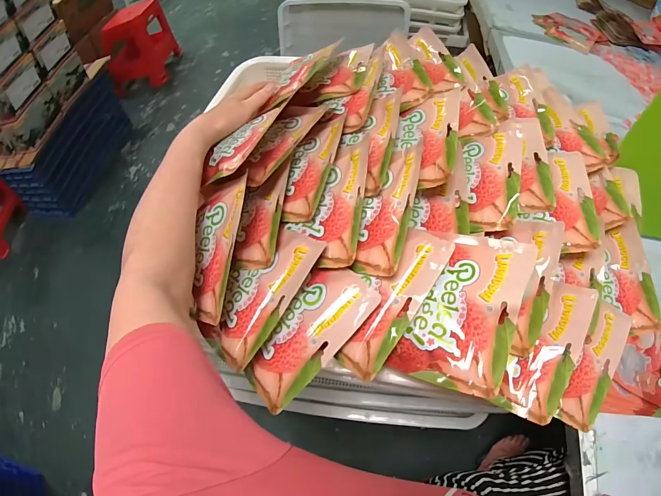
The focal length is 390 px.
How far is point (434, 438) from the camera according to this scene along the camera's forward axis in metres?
0.93

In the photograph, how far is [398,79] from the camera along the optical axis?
0.50 metres

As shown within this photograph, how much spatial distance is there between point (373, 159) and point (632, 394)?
53.9 centimetres

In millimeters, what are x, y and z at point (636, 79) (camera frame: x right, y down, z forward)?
(904, -595, 852)

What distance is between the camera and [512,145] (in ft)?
1.36

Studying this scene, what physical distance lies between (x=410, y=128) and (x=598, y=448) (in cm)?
54.5

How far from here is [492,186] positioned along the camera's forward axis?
40.1cm

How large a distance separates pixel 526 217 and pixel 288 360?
0.30 metres

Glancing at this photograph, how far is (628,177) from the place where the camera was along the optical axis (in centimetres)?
43.2

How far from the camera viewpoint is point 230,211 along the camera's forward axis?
0.41 metres

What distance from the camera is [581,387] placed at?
321 mm

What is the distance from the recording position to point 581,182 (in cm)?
38.8

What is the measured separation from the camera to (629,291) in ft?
1.18

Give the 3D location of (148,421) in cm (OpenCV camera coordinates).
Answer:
(-11.0, 9.0, 18.6)

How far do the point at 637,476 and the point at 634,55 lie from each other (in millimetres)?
1332

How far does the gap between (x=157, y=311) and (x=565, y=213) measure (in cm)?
41.8

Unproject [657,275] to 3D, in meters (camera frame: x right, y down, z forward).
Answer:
(0.636, 0.036, 0.557)
